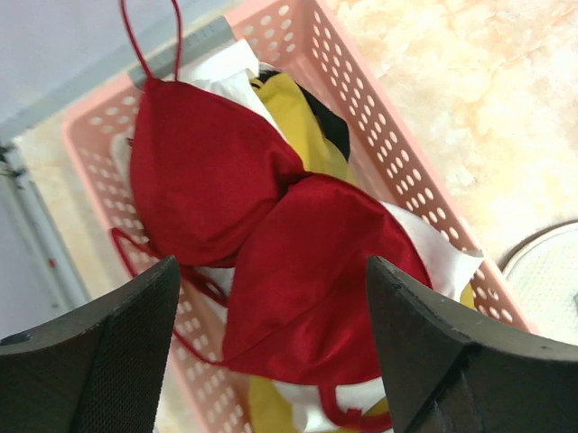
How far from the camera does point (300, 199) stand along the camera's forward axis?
24.8 centimetres

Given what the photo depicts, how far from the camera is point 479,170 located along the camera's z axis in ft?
1.080

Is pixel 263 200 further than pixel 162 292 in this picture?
Yes

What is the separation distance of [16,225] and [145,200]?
0.732 feet

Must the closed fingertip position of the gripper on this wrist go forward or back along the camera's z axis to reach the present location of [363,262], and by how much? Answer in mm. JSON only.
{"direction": "forward", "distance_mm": 93}

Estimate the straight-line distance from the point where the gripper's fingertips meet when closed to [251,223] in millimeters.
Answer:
108

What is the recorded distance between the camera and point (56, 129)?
0.363 m

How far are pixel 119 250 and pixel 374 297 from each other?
18.8 cm

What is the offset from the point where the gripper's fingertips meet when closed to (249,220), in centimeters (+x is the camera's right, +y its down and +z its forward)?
(-1.9, -1.7, 10.4)

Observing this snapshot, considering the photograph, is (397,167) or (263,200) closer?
(263,200)

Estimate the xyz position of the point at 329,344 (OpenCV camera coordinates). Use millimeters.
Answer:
(24, 76, 234)

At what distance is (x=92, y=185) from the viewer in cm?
26.9

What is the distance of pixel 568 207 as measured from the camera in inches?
12.60

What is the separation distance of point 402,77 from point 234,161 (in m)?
0.186

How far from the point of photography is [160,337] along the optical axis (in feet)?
0.400

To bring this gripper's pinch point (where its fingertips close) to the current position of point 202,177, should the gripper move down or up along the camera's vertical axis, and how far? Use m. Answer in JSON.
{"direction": "up", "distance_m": 0.044}

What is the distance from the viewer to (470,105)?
337mm

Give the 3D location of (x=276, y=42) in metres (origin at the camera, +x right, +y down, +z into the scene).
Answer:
(-0.010, -0.140, 0.312)

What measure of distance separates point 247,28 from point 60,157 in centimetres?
21.6

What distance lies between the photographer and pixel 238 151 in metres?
0.251

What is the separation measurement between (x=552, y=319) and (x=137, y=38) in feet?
1.472

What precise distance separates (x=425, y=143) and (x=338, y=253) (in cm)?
15.0

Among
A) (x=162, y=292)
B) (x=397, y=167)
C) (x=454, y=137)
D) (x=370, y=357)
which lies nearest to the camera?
(x=162, y=292)

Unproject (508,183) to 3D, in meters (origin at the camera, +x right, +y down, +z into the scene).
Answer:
(0.179, -0.027, 0.326)

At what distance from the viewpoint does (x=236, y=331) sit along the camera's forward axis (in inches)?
9.51

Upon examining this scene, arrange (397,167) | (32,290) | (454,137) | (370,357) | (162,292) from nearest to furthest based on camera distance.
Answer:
(162,292)
(370,357)
(397,167)
(454,137)
(32,290)

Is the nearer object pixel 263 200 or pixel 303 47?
pixel 263 200
